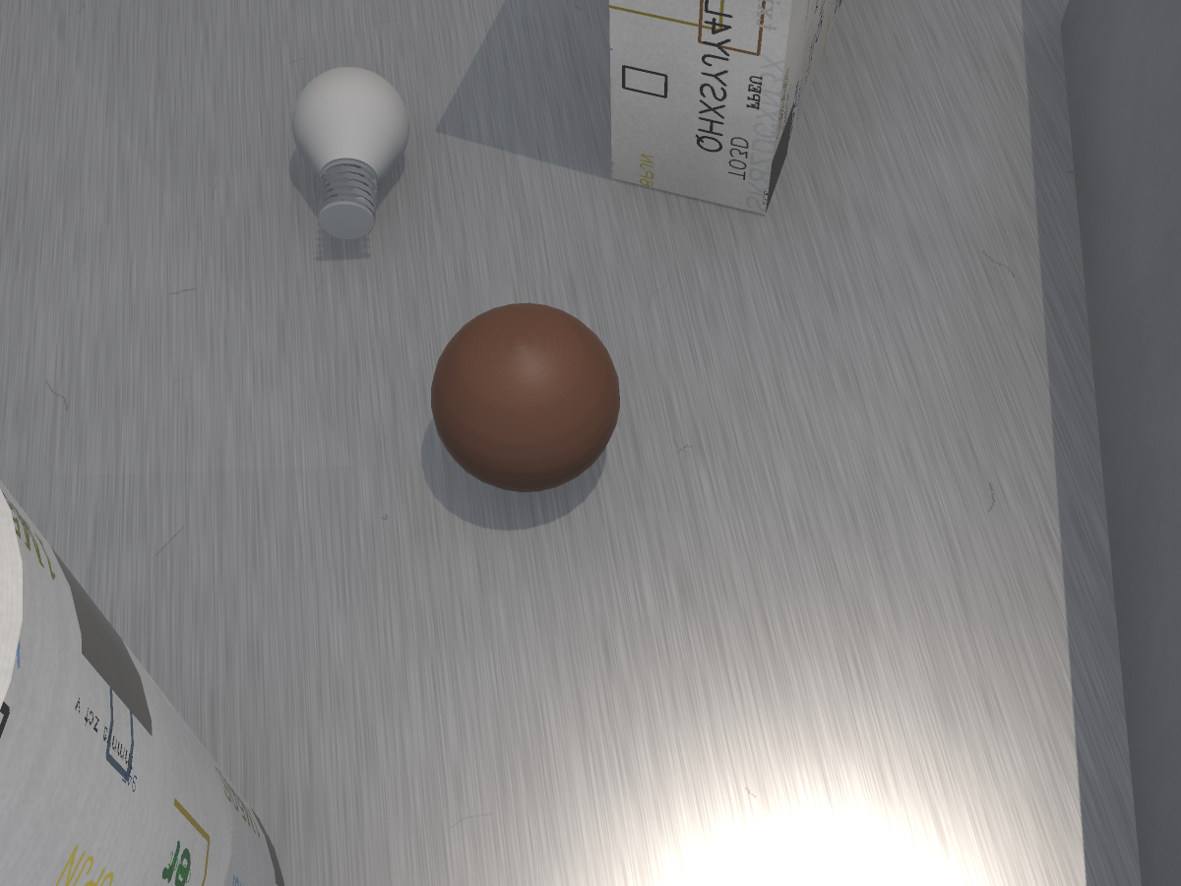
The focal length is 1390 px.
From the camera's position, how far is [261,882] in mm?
204

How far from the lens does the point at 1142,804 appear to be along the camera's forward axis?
8.93 inches

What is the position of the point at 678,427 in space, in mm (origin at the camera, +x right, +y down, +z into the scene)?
(17, -3, 272)

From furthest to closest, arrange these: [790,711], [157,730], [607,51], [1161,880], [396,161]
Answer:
[607,51]
[396,161]
[790,711]
[1161,880]
[157,730]

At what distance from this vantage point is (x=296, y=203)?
0.30 meters

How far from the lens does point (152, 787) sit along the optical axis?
15.6cm

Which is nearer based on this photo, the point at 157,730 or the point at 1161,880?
the point at 157,730

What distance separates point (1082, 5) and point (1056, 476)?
0.12 meters

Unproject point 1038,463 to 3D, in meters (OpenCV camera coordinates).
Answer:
(0.086, 0.004, 0.266)

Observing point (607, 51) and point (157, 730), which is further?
point (607, 51)

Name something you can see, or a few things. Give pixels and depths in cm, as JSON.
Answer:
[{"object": "ball", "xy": [525, 397], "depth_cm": 23.8}]

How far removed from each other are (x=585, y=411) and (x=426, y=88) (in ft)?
0.38

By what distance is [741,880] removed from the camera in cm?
22.6

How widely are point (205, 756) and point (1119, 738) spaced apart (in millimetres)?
150

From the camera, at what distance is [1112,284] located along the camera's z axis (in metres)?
0.27

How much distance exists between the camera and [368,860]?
22.9 centimetres

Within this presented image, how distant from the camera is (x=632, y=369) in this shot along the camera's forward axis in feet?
0.92

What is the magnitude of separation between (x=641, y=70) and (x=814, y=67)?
5.7cm
